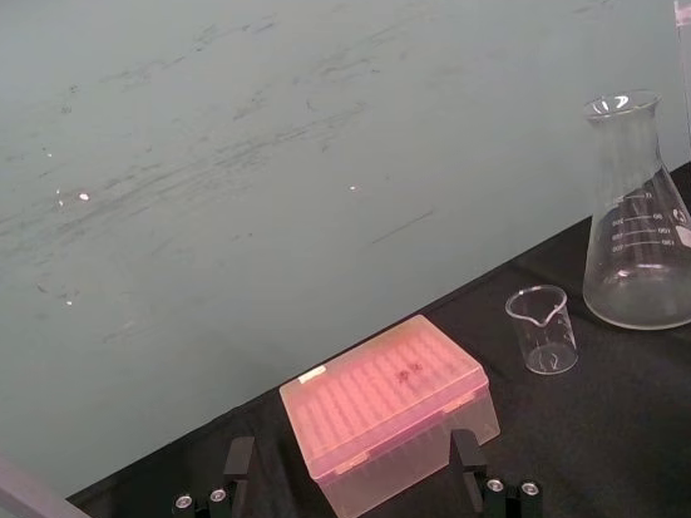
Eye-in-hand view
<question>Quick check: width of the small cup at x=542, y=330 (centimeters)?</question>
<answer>3.4 cm</answer>
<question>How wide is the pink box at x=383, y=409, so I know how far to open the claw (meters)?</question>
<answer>0.113 m</answer>
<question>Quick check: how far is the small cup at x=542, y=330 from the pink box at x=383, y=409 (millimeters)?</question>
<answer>114 mm</answer>
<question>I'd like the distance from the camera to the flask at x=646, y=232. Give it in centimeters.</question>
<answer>30.6 cm</answer>
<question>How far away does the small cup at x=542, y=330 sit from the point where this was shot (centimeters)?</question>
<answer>31.4 cm</answer>
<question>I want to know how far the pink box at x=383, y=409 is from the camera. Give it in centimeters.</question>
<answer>29.5 cm</answer>
